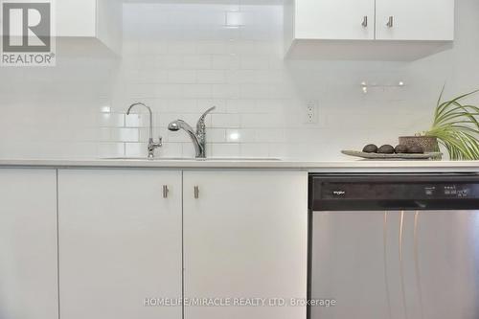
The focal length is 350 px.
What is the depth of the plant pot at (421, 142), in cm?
169.2
